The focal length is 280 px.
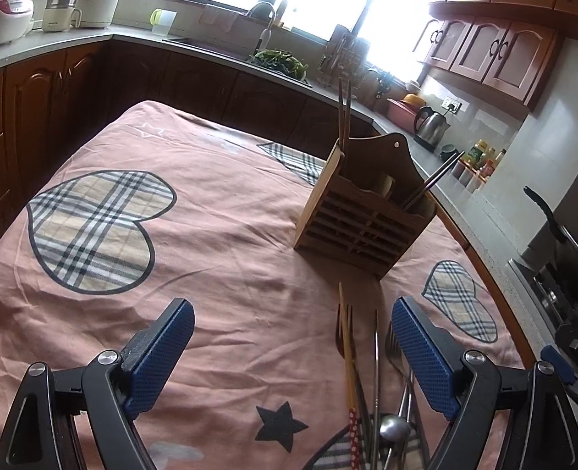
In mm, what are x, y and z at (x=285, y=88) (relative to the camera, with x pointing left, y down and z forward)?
(16, -687, 1210)

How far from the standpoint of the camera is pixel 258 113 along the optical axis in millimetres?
1286

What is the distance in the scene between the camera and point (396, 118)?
160.0 centimetres

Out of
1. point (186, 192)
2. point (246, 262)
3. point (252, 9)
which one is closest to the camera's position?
point (246, 262)

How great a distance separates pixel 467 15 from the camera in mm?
989

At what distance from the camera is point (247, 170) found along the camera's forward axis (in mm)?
470

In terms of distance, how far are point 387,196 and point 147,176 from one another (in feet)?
1.014

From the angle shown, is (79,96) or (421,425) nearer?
(421,425)

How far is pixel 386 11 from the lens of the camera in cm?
150.1

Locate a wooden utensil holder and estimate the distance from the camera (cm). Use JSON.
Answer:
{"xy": [365, 223], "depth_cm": 34.3}

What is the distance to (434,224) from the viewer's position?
2.140ft

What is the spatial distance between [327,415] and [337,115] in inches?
52.92

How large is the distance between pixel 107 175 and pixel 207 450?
1.079 ft

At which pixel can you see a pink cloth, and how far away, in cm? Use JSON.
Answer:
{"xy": [211, 251], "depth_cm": 30.0}

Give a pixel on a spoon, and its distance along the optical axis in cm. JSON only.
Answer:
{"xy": [393, 428], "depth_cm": 21.3}

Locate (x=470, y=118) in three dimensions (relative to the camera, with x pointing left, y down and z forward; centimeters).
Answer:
(-106.9, -67.7, 131.5)

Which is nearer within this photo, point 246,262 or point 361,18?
point 246,262

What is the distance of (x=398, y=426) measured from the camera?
0.216 m

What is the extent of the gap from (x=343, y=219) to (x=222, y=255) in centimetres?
14.9

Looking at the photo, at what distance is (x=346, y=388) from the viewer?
9.42 inches
